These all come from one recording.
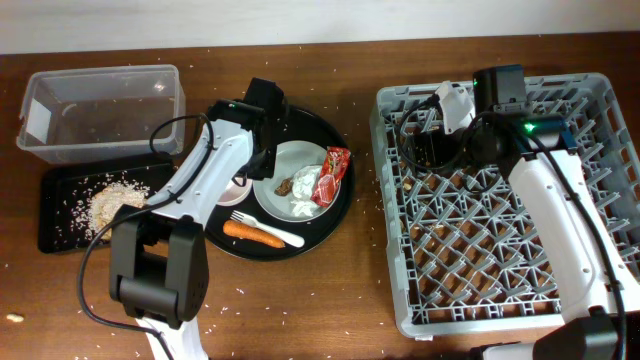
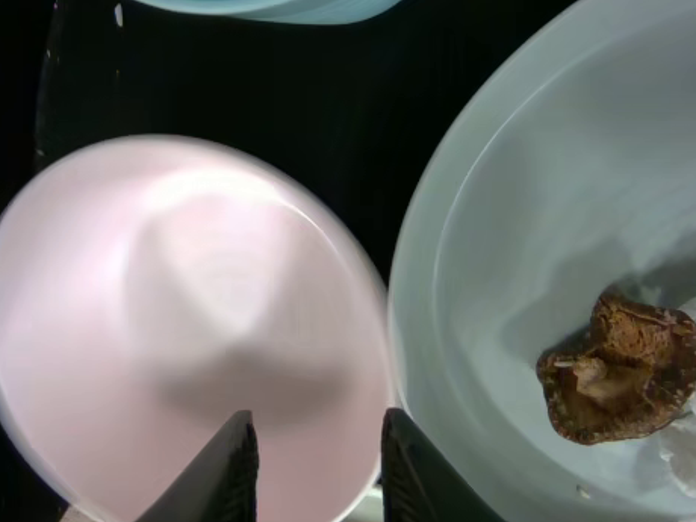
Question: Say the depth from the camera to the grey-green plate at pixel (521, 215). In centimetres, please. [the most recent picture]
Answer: About 14.6 centimetres.

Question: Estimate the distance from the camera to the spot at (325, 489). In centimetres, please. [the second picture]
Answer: Maybe 13.8 centimetres.

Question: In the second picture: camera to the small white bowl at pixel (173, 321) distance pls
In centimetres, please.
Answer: Roughly 16.6 centimetres.

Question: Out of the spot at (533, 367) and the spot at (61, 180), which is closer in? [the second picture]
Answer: I'd say the spot at (61, 180).

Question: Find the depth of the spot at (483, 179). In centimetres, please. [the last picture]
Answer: 14.2 centimetres.

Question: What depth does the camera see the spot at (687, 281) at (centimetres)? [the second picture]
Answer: Somewhere near 14.3 centimetres.

